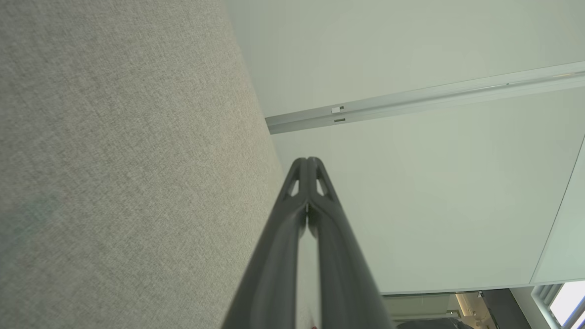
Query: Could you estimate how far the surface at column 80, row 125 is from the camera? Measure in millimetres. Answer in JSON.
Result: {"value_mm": 136}
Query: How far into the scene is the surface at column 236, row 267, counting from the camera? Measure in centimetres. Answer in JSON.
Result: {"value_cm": 26.9}
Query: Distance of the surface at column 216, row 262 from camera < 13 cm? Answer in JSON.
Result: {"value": false}
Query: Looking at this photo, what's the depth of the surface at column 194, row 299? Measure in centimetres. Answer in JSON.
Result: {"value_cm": 20.8}
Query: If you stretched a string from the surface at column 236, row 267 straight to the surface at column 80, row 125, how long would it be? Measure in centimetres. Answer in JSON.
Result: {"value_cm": 19.8}
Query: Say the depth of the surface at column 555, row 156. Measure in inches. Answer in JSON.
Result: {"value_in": 27.1}
